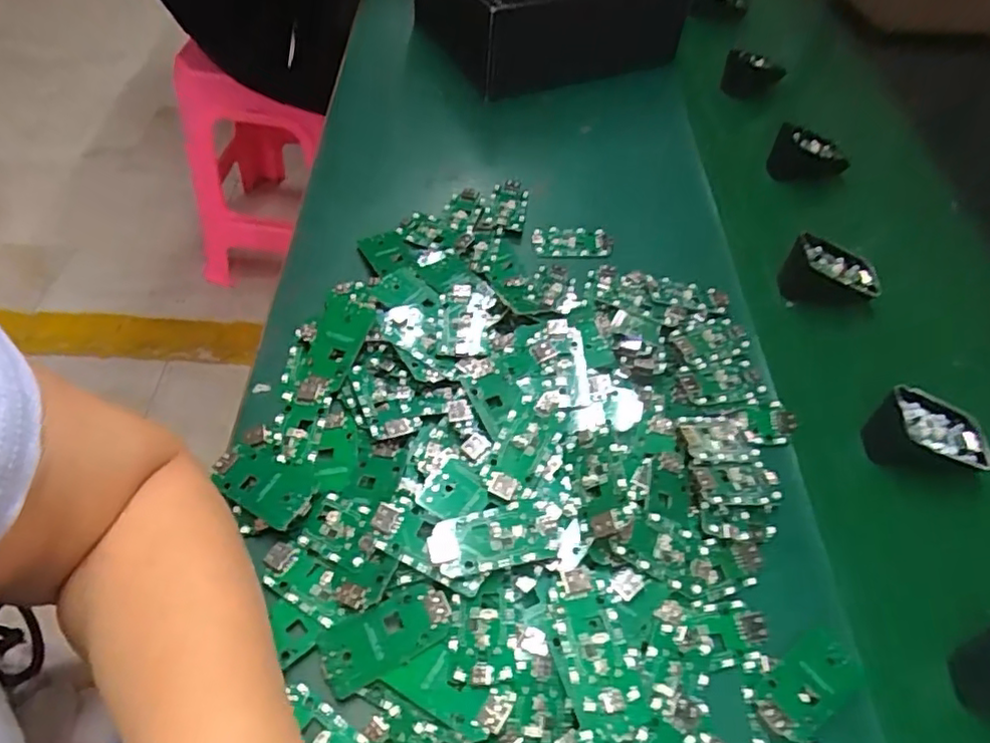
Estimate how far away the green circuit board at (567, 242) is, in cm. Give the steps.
Endpoints: (530, 242), (612, 242)
Actual span ≈ 6.5 cm
Span in the image = 612 - 530 = 82 px
Focal length ≈ 640 px
Depth = focal length × actual span / span in the image = 640 × 6.5 / 82 = 50.7 cm
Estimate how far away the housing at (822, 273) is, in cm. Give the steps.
Endpoints: (776, 280), (879, 281)
Actual span ≈ 8.0 cm
Span in the image = √((879 - 776)² + (281 - 280)²) = 103 px
Depth = focal length × actual span / span in the image = 640 × 8.0 / 103 = 49.7 cm
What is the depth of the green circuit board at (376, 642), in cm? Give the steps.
Endpoints: (324, 673), (446, 597)
Actual span ≈ 7.0 cm
Span in the image = √((446 - 324)² + (673 - 597)²) = 144 px
Depth = focal length × actual span / span in the image = 640 × 7.0 / 144 = 31.1 cm
